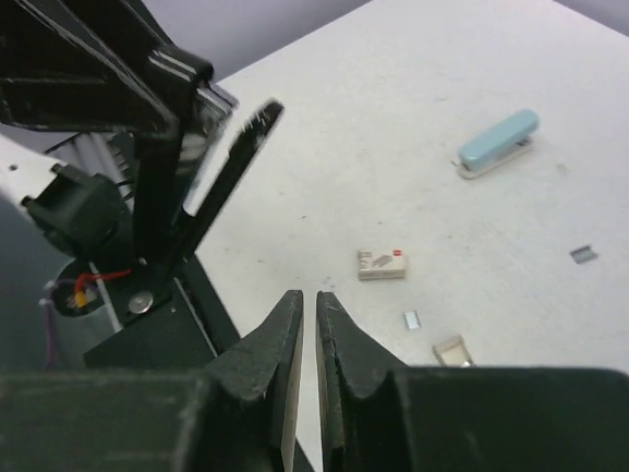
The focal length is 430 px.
farther of pixel <58, 189> and pixel <341, 237> = pixel <341, 237>
pixel <411, 71> vs pixel <420, 246> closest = pixel <420, 246>
greater camera distance (pixel <560, 111>, pixel <580, 227>) = pixel <560, 111>
the stapler seen at <499, 141> range from camera = 20.2 in
pixel <606, 179> depth value = 20.0 in
